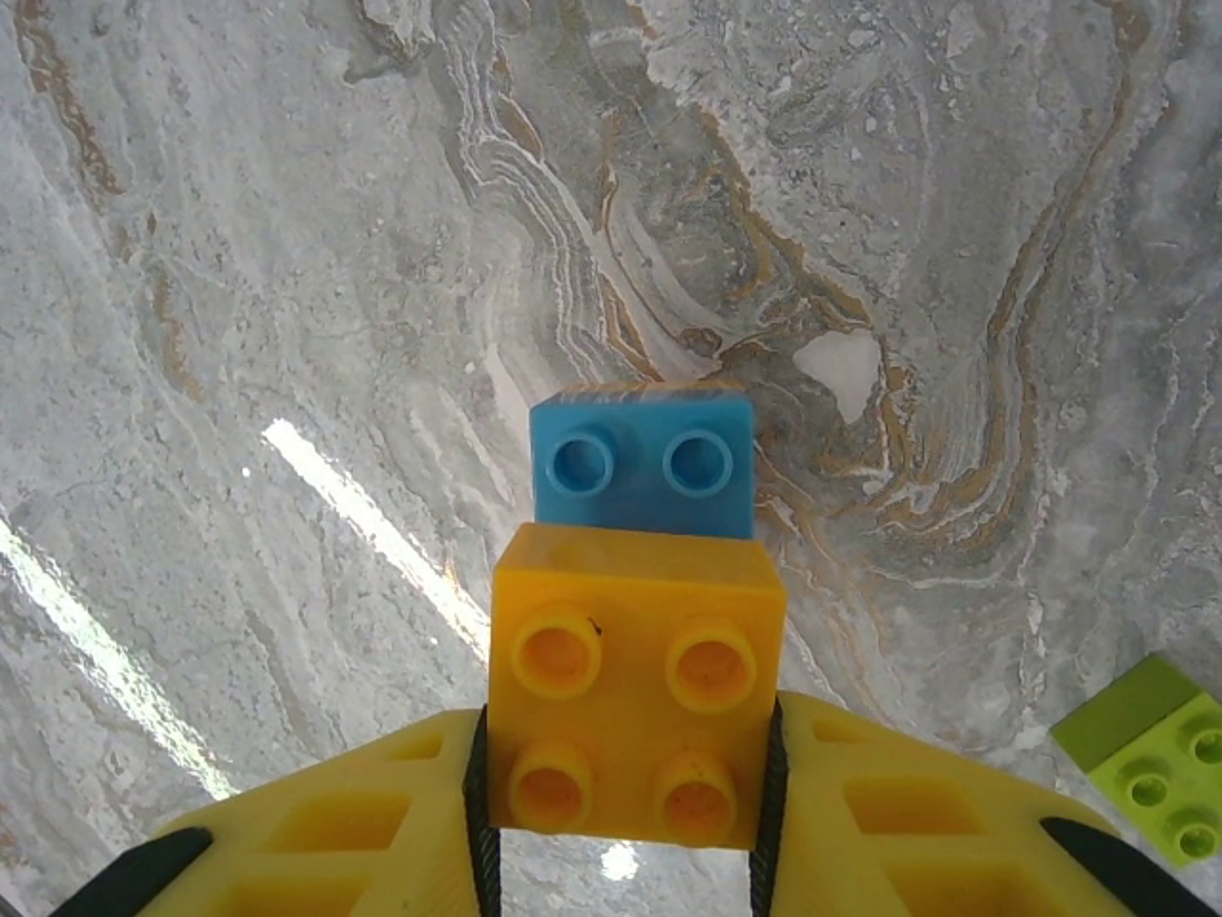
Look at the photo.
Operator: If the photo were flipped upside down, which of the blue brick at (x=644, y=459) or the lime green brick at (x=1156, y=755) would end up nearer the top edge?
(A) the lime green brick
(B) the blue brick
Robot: (A) the lime green brick
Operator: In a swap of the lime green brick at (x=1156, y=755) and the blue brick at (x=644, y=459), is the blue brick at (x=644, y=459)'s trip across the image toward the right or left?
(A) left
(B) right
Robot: (B) right
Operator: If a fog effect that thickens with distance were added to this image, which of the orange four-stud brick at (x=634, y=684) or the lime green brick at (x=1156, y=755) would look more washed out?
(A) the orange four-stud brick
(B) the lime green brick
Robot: (B) the lime green brick
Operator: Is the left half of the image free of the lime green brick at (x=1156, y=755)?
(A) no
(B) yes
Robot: (B) yes
